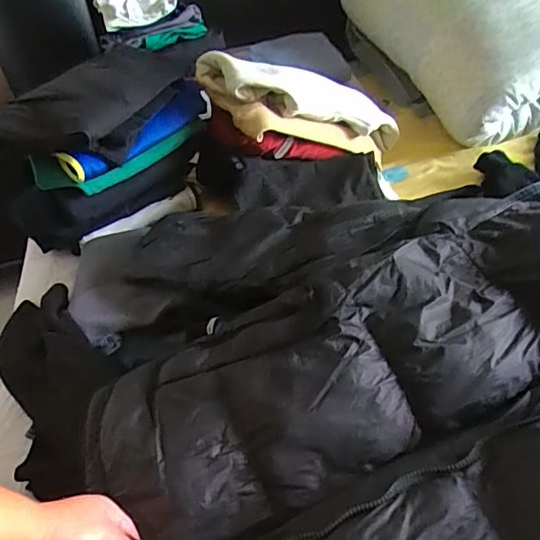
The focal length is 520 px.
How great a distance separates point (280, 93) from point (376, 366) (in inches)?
20.48

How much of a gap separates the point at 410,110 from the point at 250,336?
0.826 metres

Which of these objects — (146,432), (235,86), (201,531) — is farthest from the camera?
(235,86)

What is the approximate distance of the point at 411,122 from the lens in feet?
3.766

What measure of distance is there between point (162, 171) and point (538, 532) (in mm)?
777

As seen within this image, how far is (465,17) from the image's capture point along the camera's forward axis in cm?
94.9

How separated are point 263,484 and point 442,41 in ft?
2.857

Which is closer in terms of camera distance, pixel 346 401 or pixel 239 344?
pixel 346 401

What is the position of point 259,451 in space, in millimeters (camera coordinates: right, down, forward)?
(-9, 166, 477)

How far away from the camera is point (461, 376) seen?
473 mm

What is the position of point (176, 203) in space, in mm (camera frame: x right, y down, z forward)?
(-170, -122, 949)

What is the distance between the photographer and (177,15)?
3.643 ft

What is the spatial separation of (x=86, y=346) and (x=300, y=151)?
0.485 meters

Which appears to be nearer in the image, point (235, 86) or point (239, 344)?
point (239, 344)

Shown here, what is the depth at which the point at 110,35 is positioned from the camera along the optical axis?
121.4 cm

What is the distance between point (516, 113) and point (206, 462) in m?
0.883

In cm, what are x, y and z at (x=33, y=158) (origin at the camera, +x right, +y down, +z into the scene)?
(-40.4, -19.0, 88.6)

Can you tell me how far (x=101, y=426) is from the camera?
0.531 meters

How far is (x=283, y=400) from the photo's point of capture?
1.591ft

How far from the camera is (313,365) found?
490 mm

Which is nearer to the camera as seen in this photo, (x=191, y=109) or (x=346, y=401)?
(x=346, y=401)

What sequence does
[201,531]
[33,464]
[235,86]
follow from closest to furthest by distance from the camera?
[201,531]
[33,464]
[235,86]

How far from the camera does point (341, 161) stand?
3.000 ft
